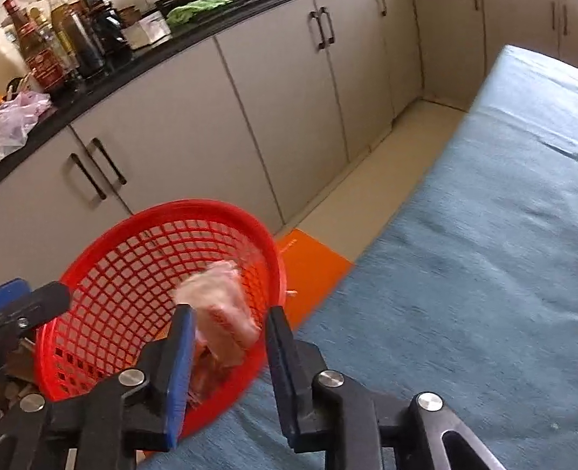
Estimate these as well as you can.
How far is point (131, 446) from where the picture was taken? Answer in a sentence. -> It's about 5.8 centimetres away.
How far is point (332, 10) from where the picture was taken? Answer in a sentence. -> It's about 88.3 centimetres away.
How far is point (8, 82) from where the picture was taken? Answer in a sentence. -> It's about 52.2 centimetres away.
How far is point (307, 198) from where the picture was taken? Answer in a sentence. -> It's about 118.6 centimetres away.
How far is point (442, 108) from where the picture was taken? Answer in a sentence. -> It's about 148.9 centimetres away.
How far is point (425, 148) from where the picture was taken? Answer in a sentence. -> It's about 133.1 centimetres away.
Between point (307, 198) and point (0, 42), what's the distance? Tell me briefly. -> ~108.9 centimetres
